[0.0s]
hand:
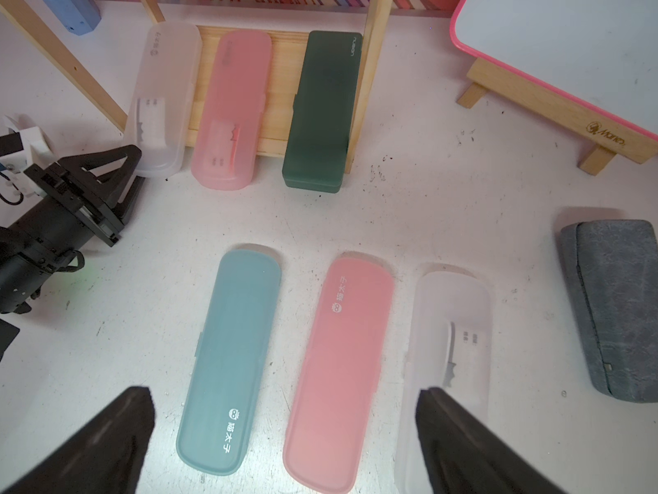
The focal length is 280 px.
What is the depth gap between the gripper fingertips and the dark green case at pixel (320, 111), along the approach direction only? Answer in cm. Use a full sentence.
The along-axis distance from the fingertips to the dark green case at pixel (320, 111) works out to 29.7 centimetres.
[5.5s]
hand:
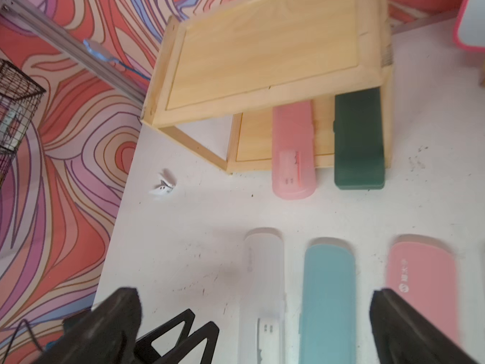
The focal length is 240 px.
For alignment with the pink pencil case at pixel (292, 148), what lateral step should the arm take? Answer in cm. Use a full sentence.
To line the gripper up with the pink pencil case at pixel (292, 148), it needs to move 5.8 centimetres right.
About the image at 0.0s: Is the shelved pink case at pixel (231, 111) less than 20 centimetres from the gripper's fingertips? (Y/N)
N
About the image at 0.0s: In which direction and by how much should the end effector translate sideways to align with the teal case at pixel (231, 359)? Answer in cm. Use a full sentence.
Laterally, the teal case at pixel (231, 359) lies away from the gripper tips by 6.3 centimetres left.
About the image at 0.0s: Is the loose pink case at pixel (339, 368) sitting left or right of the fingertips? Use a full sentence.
With respect to the fingers, the loose pink case at pixel (339, 368) is located on the right.
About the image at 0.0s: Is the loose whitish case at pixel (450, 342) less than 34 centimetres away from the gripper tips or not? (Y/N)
Y
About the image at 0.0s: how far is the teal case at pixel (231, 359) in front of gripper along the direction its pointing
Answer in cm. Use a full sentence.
Counting only the direction the gripper points, the teal case at pixel (231, 359) is ahead of the jaw tips by 15.2 centimetres.
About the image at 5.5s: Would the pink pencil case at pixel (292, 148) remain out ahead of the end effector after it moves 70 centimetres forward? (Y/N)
N
